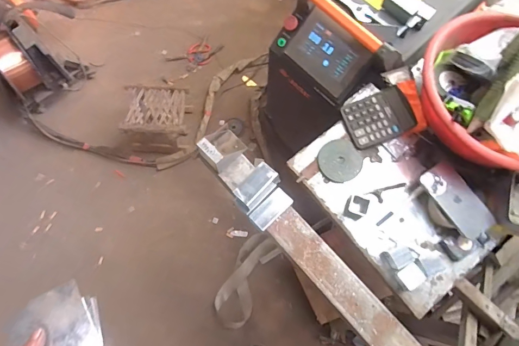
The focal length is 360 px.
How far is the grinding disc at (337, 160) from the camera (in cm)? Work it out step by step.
Endpoints: (324, 144), (354, 178)
Real size: about 10.4 cm
Size in pixels = sqrt((354 - 324)^2 + (178 - 144)^2) = 45 px
Depth = focal length * real size / size in pixels = 360 * 10.4 / 45 = 83.2 cm
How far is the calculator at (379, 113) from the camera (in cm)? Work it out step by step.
Endpoints: (345, 130), (410, 105)
Real size: about 16.4 cm
Size in pixels = sqrt((410 - 345)^2 + (130 - 105)^2) = 70 px
Depth = focal length * real size / size in pixels = 360 * 16.4 / 70 = 84.3 cm
